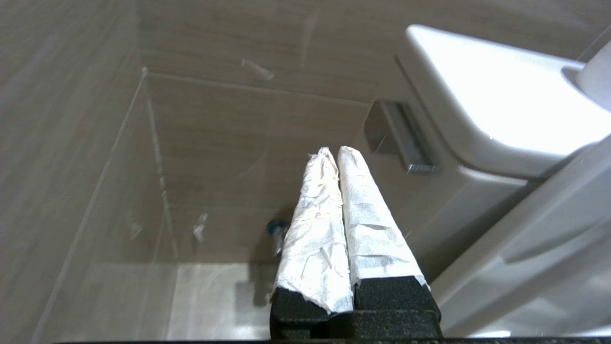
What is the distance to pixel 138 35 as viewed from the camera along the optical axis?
352mm

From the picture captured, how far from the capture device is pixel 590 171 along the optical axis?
0.180 m

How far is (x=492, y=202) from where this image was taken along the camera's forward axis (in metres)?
0.233

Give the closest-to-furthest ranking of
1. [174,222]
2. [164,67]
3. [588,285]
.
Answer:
[588,285]
[164,67]
[174,222]

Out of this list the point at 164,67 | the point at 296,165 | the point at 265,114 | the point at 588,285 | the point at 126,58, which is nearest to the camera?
the point at 588,285

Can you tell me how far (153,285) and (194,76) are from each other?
1.248ft

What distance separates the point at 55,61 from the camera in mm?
193

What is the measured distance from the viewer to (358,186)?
3.70 inches

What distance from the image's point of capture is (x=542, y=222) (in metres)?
0.193

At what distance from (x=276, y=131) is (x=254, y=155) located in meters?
0.068

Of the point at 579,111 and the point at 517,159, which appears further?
the point at 579,111

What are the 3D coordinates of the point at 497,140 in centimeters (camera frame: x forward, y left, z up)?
(19.9, -12.4, 2.3)

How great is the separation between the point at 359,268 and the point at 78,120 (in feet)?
0.808

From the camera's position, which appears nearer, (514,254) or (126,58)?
(514,254)

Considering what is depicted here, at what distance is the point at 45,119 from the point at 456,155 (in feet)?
0.875

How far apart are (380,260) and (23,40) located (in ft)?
0.693

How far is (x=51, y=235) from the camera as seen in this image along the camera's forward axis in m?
0.205

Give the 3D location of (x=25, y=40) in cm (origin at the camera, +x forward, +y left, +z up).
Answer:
(16.5, 15.0, 7.2)

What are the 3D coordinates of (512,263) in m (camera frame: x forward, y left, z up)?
(0.207, -0.139, -0.059)

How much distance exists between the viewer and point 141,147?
1.321 ft

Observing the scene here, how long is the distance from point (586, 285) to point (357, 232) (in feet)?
0.681

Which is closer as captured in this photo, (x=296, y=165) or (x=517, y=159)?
(x=517, y=159)

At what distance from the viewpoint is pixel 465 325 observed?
0.236 metres
